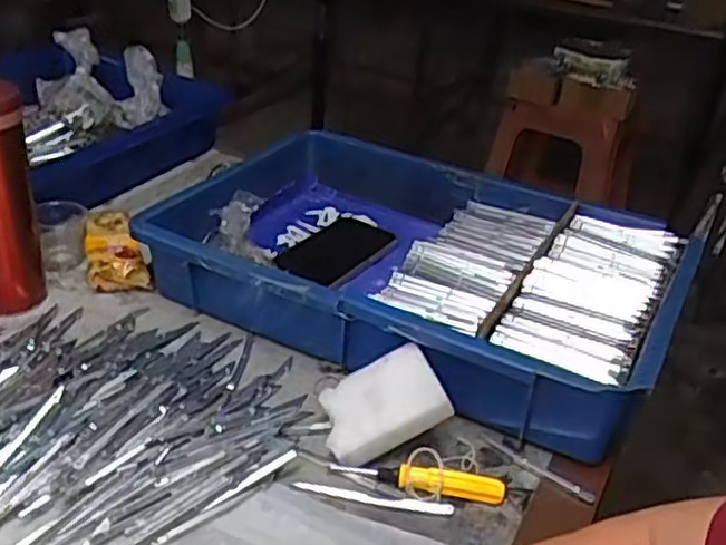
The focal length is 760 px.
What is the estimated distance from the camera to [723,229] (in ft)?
5.80

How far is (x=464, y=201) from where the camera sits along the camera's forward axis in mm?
747

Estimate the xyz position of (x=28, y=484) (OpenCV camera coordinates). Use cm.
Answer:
(-20.4, 12.9, 45.9)

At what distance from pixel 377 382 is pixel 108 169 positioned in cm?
44.6

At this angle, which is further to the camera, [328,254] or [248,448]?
[328,254]

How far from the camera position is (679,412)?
4.881 ft

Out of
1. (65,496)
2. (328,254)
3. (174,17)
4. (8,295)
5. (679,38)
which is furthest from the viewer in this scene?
(174,17)

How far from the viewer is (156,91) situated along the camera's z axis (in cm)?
83.1

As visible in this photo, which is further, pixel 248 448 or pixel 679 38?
pixel 679 38

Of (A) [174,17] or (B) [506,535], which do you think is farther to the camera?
(A) [174,17]

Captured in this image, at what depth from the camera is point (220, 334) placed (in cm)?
62.8

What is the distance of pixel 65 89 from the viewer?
0.92 metres

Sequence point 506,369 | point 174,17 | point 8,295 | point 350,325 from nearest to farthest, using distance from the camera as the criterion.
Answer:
point 506,369 < point 350,325 < point 8,295 < point 174,17

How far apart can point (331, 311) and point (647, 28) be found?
1.28 metres

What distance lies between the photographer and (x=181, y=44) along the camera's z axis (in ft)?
6.83

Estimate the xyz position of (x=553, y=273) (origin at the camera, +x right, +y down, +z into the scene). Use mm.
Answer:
(150, 1, 596)

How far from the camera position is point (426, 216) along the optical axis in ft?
2.63

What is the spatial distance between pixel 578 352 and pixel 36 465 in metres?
0.36

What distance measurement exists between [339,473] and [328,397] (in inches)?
2.20

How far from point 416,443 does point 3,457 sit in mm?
264

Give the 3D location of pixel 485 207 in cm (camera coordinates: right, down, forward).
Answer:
(11.8, -6.2, 72.7)

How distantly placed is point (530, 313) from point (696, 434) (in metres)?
1.11

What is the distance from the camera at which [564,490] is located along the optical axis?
0.50m
